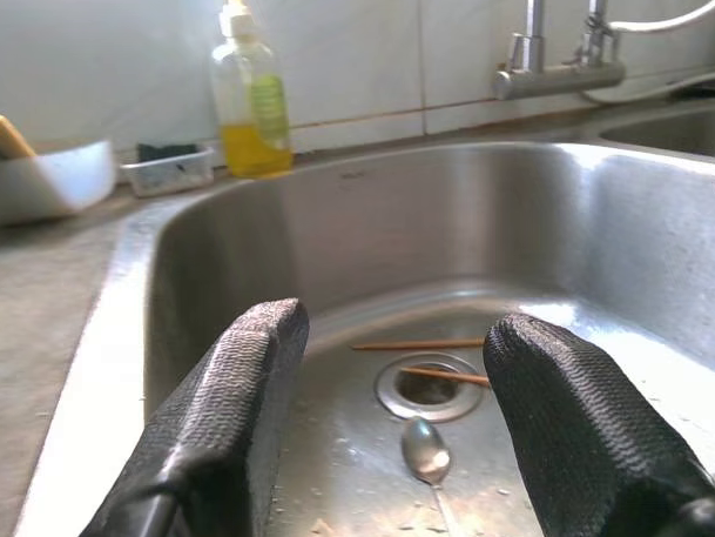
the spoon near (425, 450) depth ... 15 inches
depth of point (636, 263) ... 18 inches
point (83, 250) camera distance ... 13 inches
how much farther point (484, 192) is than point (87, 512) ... 16 inches
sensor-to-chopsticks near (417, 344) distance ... 21 inches
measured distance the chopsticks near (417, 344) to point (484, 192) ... 7 inches
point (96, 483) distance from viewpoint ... 5 inches
